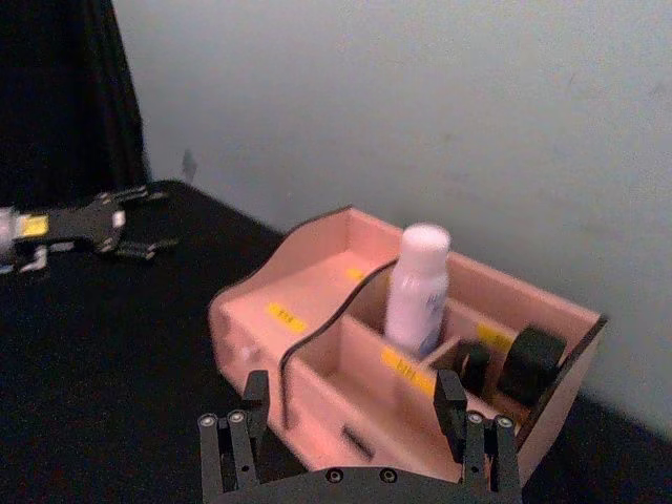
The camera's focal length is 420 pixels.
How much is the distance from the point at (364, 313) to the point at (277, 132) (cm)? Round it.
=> 38
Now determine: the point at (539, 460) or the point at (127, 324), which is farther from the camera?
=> point at (127, 324)
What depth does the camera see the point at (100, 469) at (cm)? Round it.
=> 34
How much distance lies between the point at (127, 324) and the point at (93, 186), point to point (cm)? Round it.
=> 63
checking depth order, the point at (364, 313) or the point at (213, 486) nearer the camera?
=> point at (213, 486)
